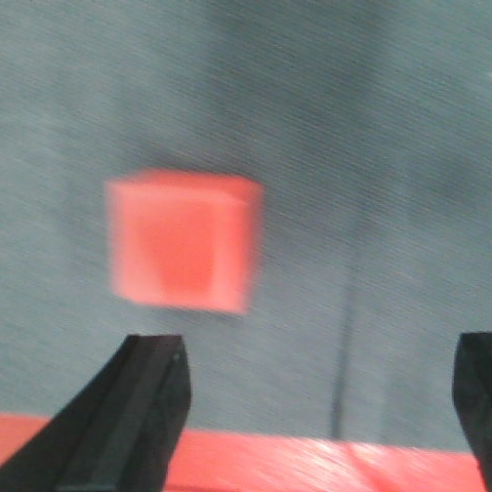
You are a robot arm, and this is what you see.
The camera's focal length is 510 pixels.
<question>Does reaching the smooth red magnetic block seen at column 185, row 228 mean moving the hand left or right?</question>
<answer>left</answer>
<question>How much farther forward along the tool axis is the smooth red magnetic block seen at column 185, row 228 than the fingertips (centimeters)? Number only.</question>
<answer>3.2</answer>
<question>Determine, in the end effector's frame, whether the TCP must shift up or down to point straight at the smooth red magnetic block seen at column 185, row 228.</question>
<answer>up</answer>
